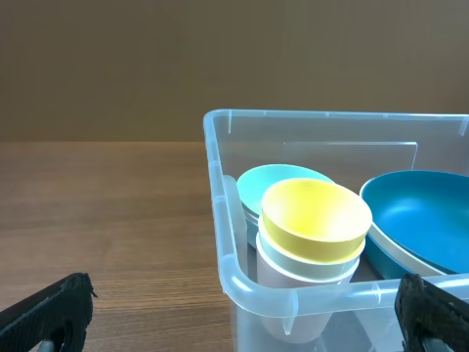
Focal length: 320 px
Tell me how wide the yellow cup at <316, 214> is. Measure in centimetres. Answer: Somewhere near 7 centimetres.
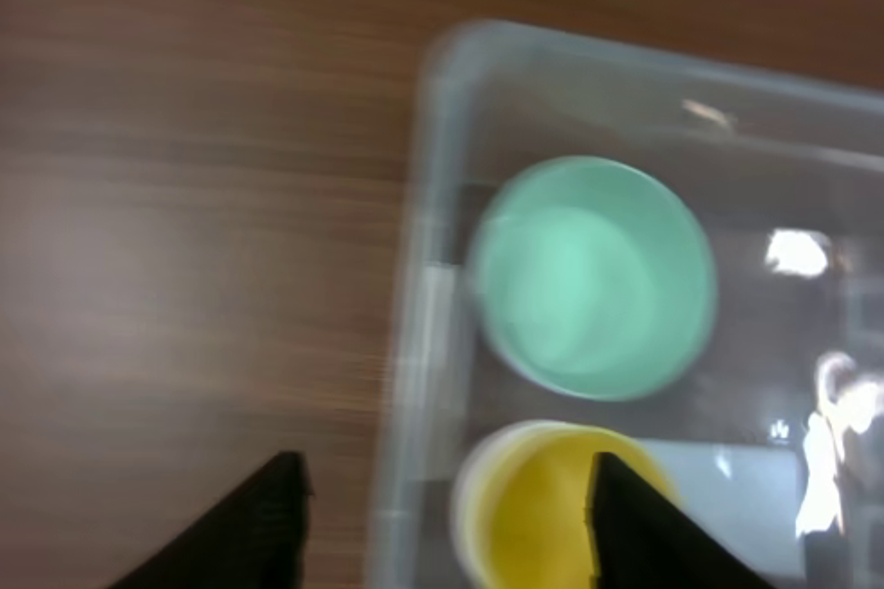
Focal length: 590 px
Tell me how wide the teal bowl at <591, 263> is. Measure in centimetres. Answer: Somewhere near 12 centimetres.
